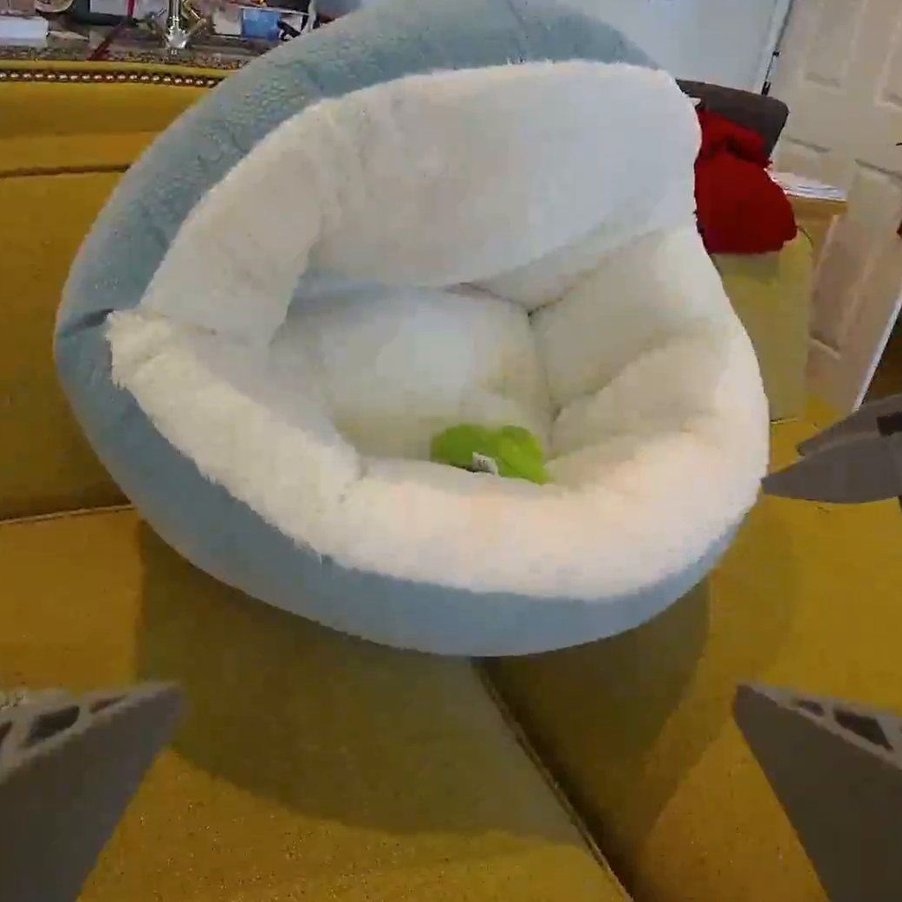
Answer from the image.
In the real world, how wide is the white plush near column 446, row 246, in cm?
I'd put it at 24.1 cm.
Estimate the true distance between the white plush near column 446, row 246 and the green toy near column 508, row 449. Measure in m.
Close to 0.127 m.
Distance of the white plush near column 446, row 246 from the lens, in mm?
The white plush near column 446, row 246 sits about 478 mm away.
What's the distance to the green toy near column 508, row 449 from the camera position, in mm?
Close to 517 mm.
